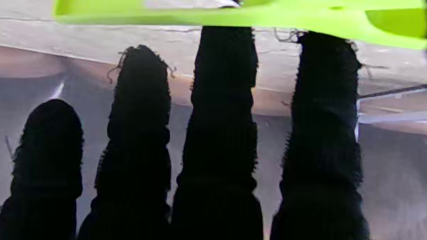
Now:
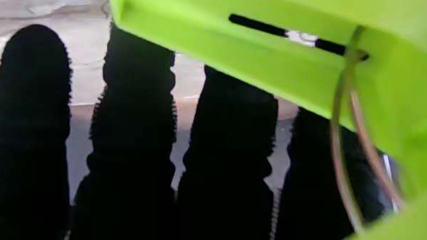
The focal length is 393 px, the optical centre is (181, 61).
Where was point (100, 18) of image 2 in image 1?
out of view
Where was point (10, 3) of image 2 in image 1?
out of view
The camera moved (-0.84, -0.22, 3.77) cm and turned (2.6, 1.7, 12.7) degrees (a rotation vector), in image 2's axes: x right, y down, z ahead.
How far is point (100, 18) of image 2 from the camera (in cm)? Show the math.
In image 1: out of view, so can't triangulate
Depth by eye: about 15.3 cm
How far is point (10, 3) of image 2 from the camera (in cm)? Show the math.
In image 1: out of view, so can't triangulate
Depth by eye: about 12.9 cm
